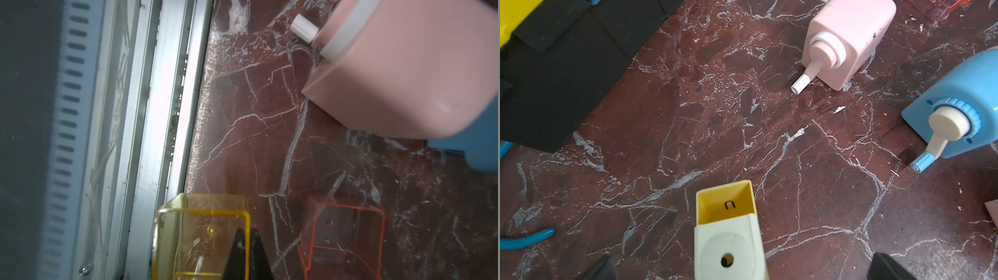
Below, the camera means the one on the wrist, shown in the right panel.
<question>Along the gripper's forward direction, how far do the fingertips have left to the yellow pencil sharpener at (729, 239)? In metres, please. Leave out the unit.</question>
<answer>0.059</answer>
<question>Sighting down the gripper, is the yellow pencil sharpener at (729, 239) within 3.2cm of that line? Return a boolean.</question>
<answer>false</answer>
